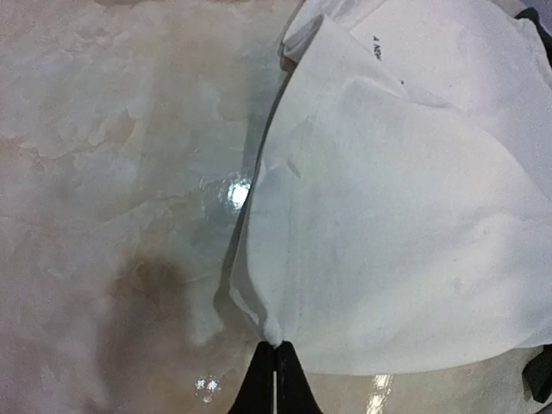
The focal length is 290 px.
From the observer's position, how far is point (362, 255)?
0.517 ft

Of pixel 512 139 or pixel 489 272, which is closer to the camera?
pixel 489 272

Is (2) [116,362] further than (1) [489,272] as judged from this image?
No

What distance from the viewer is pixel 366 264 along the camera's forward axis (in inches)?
6.19

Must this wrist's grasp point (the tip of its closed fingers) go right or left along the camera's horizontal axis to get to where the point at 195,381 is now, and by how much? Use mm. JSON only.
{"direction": "left", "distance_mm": 42}

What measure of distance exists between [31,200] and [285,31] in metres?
0.188

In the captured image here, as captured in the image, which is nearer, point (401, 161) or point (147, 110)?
point (147, 110)

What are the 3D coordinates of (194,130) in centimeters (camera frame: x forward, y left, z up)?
(15.1, 4.3, 3.9)

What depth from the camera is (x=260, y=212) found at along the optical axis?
15.3cm

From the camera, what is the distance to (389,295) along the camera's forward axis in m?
0.157

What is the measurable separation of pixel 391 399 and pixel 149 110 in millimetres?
235

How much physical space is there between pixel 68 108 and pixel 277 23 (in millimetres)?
143

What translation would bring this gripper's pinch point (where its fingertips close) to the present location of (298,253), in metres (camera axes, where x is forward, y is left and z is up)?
(0.059, -0.013, 0.026)

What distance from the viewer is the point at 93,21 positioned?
0.143 meters

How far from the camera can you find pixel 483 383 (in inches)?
7.09

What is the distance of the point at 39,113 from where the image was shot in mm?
129

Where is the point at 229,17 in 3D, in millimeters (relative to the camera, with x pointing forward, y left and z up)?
(167, 29, 122)

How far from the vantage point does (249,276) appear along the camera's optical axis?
0.476 feet

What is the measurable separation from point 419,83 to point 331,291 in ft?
0.557

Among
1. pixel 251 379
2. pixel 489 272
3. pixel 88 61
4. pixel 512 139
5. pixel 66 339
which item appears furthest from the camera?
pixel 512 139

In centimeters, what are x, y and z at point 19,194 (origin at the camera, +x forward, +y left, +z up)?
(12.1, 14.2, 0.5)

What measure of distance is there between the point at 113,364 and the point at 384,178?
0.608ft

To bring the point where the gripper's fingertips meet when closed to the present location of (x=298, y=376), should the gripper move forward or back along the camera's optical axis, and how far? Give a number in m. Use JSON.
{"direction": "back", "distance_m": 0.023}

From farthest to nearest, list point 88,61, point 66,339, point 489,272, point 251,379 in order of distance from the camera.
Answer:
point 489,272
point 88,61
point 66,339
point 251,379

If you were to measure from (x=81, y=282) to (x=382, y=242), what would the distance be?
0.167 meters

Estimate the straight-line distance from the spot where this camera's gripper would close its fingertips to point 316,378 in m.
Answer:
0.077

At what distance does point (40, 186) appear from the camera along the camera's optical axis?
0.125 m
